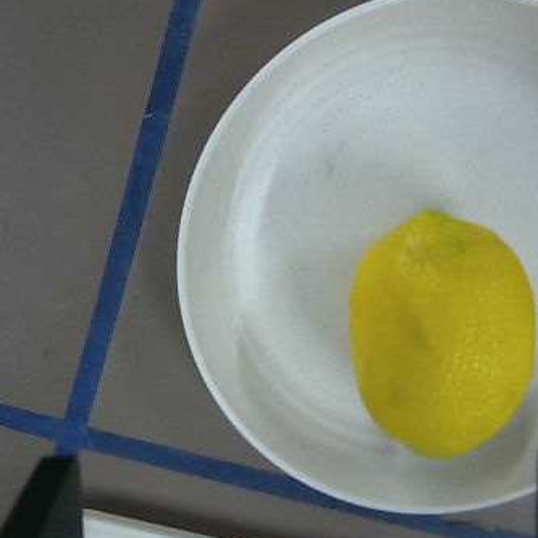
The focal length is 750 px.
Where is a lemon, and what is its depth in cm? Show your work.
Position in the image: (441, 299)
Edges: (441, 214), (441, 456)
Size in the image = 456 - 214 = 242 px
Physical size ≈ 8.3 cm
Distance = focal length · physical size / size in the image = 750 · 8.3 / 242 = 25.7 cm
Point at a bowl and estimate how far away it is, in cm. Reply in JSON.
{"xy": [483, 105], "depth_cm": 29.1}
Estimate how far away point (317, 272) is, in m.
0.30
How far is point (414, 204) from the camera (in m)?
0.30
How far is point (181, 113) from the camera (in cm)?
29.1
